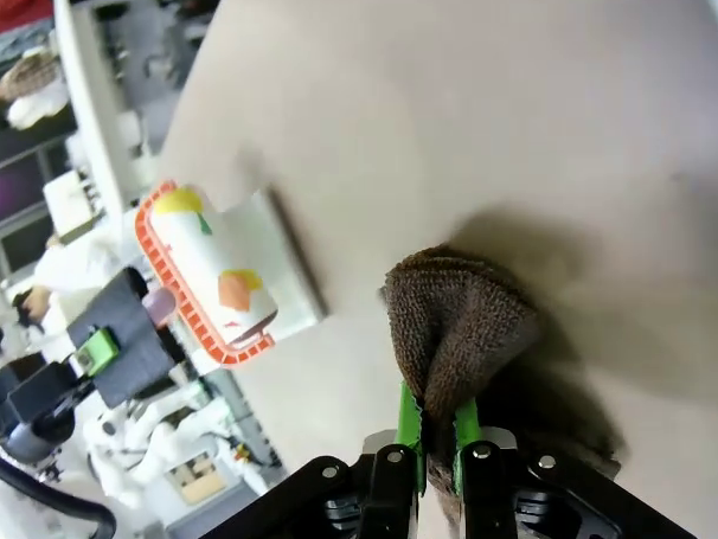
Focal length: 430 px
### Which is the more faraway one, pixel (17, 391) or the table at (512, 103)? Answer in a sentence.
Of pixel (17, 391) and the table at (512, 103), the camera is farther from pixel (17, 391).

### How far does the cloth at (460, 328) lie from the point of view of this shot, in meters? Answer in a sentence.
Seen from the camera, the cloth at (460, 328) lies at a depth of 0.130 meters.

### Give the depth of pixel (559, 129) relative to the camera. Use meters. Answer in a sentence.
The distance from the camera to pixel (559, 129) is 0.128 meters.

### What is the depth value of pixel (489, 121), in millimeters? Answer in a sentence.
Seen from the camera, pixel (489, 121) lies at a depth of 149 millimeters.

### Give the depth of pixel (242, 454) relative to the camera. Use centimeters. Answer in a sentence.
Pixel (242, 454) sits 204.5 centimeters from the camera.

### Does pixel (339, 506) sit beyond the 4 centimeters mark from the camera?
yes

